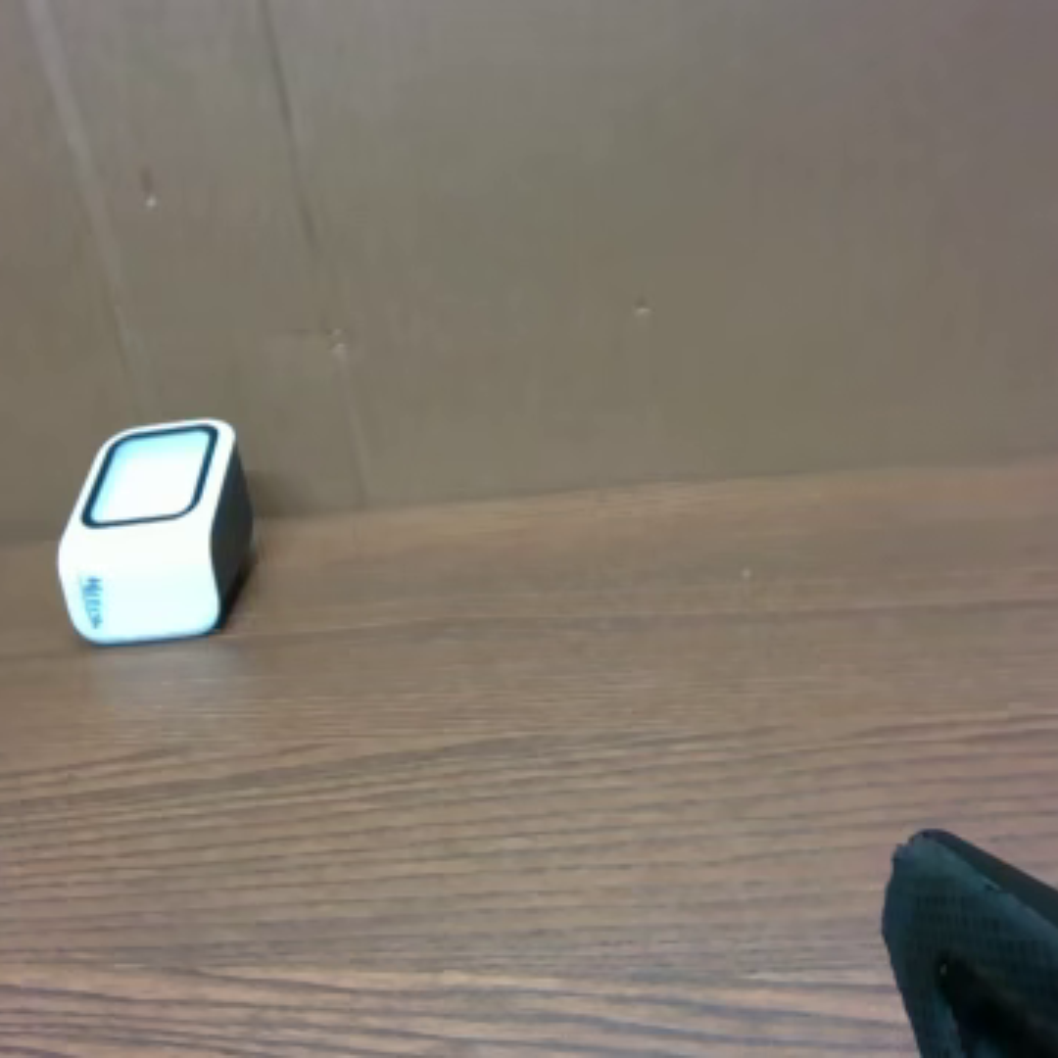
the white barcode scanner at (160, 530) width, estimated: 11.4 centimeters
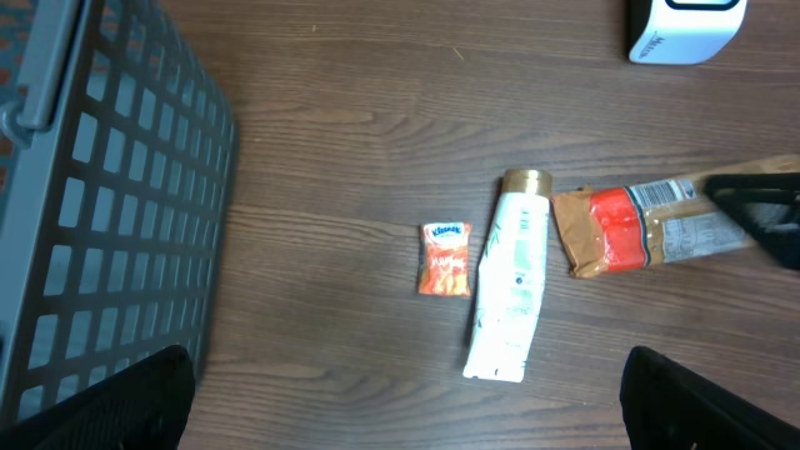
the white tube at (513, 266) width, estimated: 6.2 centimeters
